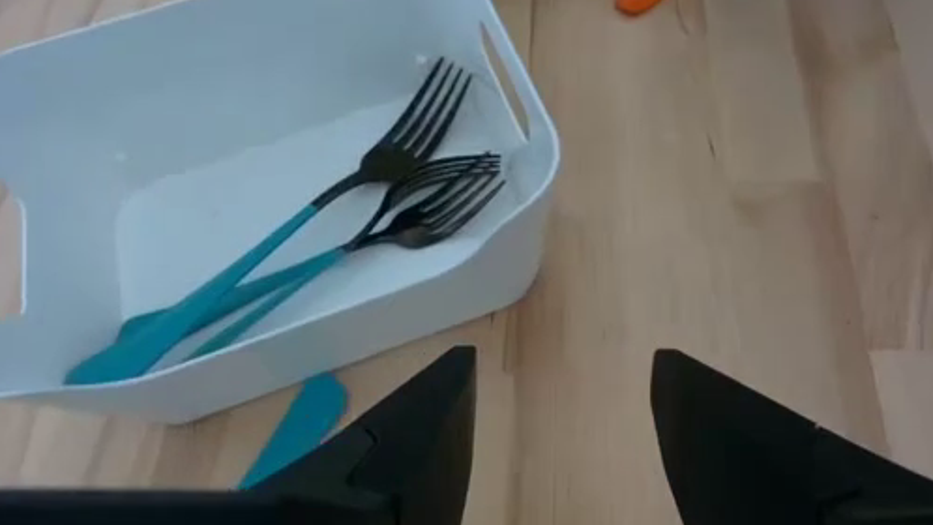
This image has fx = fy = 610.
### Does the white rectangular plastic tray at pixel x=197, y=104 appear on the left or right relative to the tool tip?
Confirmed: left.

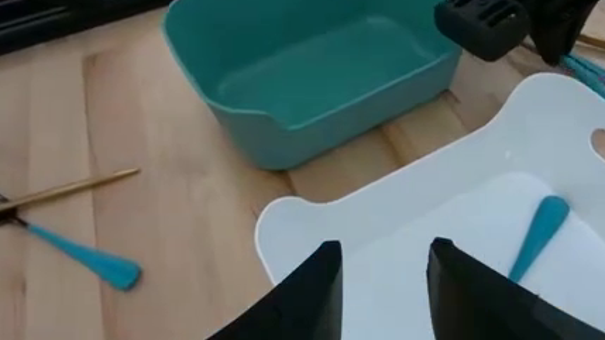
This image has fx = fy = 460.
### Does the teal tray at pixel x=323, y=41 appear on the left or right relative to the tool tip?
Confirmed: left.

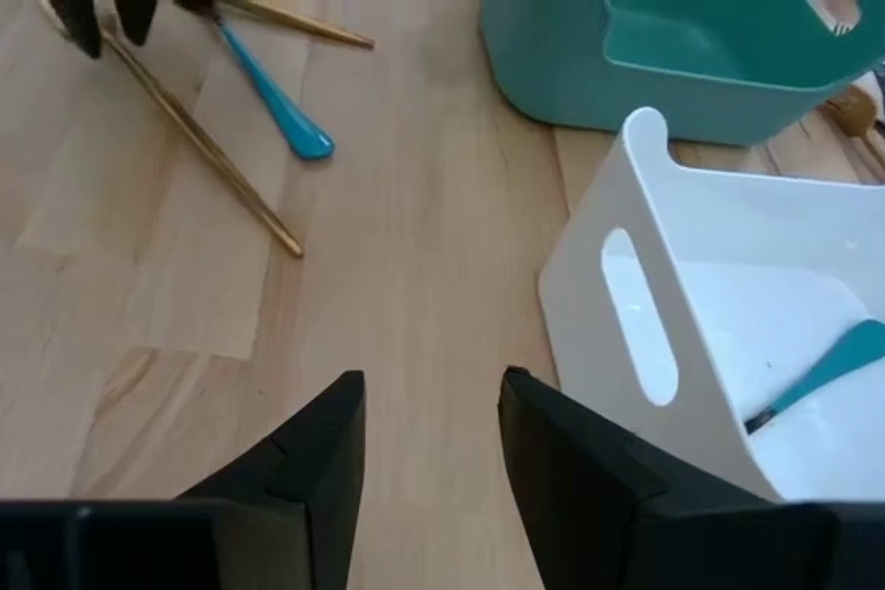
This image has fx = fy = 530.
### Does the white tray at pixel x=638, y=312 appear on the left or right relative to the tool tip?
Confirmed: right.

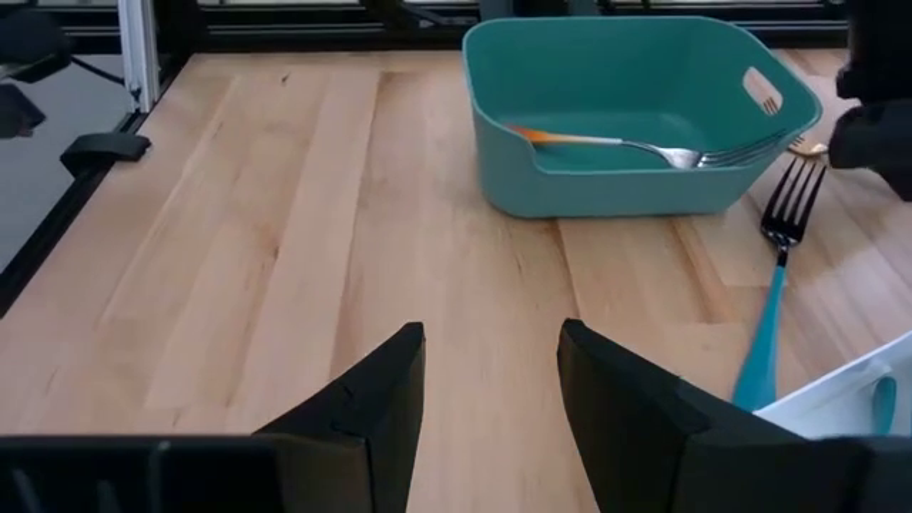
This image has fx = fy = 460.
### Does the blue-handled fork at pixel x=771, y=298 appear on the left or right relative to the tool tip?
Confirmed: right.

